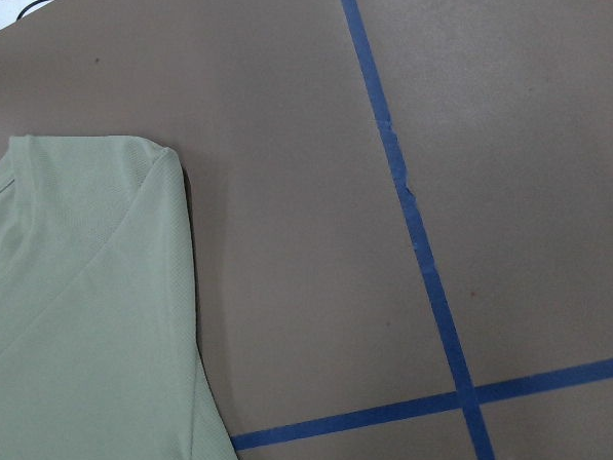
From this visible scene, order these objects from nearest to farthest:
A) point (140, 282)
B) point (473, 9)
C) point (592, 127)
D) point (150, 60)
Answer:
point (592, 127)
point (473, 9)
point (140, 282)
point (150, 60)

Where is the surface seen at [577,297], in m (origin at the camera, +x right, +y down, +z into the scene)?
(0.155, 0.038, 0.273)

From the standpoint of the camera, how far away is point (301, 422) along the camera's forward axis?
313 mm

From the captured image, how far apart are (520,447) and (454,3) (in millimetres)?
279

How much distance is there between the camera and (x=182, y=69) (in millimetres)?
378

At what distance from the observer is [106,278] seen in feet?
1.22

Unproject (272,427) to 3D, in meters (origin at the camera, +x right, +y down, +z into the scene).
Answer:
(-0.023, 0.132, 0.319)

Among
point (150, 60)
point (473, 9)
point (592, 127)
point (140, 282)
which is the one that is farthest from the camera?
point (150, 60)

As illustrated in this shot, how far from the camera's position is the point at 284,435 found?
315 millimetres

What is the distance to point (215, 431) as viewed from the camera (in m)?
0.33

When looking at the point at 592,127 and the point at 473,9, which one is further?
the point at 473,9

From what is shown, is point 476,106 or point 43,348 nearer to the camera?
point 476,106

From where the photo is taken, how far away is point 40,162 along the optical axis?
16.19 inches

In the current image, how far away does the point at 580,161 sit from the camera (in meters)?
0.28

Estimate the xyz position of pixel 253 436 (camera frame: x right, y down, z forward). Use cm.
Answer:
(-3.6, 14.0, 32.2)

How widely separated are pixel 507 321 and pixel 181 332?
217 mm

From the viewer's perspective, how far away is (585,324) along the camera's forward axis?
27.0cm

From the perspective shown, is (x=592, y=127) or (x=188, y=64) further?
(x=188, y=64)

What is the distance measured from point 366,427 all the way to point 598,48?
0.892 ft

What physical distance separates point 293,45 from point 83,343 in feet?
0.92

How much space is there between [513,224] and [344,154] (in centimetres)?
11.7

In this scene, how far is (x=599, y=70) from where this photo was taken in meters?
0.28
